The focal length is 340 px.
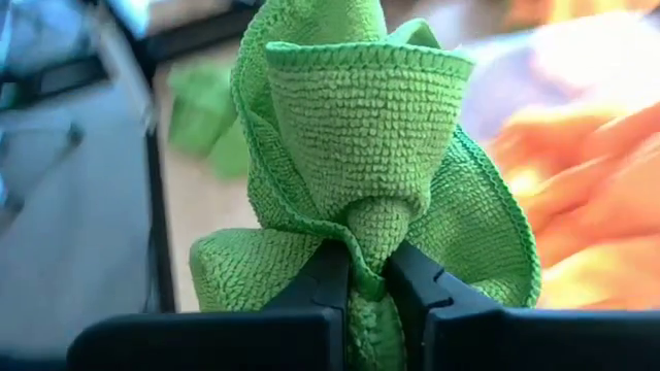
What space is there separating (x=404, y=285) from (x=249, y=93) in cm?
7.6

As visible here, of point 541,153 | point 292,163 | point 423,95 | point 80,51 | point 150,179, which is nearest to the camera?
point 423,95

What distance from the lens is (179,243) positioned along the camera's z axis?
0.396 meters

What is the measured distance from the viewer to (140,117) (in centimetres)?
47.5

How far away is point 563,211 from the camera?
241 mm

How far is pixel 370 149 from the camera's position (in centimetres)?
8.1

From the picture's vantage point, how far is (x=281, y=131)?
9.4 centimetres

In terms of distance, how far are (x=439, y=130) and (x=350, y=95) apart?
2.6cm

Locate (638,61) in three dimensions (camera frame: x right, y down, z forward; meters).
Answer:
(0.251, -0.104, 0.275)

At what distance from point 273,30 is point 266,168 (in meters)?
0.045

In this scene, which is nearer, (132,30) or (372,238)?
(372,238)

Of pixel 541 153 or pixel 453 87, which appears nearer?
pixel 453 87

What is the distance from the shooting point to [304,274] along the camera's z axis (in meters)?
0.074

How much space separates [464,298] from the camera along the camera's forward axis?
63 mm

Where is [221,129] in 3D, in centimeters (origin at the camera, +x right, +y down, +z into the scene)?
(-14.4, -7.2, 42.0)

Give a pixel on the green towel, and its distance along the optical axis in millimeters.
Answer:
(368, 232), 85 millimeters

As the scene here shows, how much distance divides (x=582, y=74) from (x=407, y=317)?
0.319 m

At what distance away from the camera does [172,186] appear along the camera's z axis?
0.431 m
